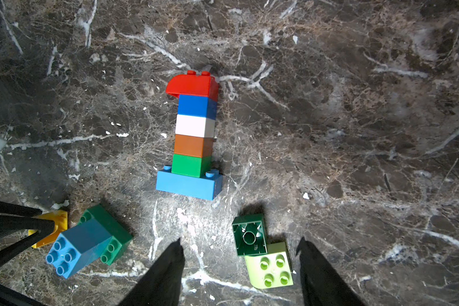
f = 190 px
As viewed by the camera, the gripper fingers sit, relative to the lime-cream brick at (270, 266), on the left.
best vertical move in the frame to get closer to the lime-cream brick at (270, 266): down
